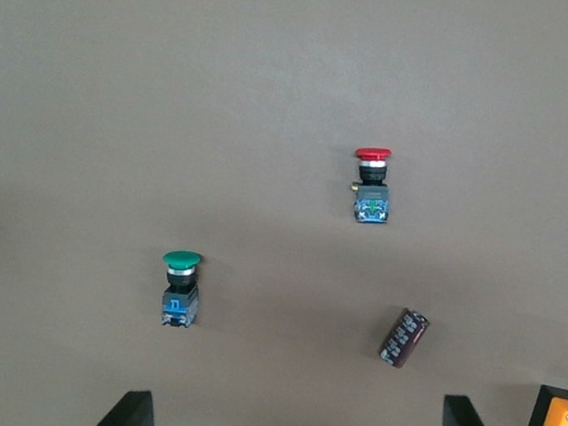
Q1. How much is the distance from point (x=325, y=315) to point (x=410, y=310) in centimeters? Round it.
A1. 10 cm

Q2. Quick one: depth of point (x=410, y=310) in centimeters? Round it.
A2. 55 cm

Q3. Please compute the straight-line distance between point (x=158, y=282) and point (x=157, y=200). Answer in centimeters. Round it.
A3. 9 cm

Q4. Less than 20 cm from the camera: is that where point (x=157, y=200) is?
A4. No

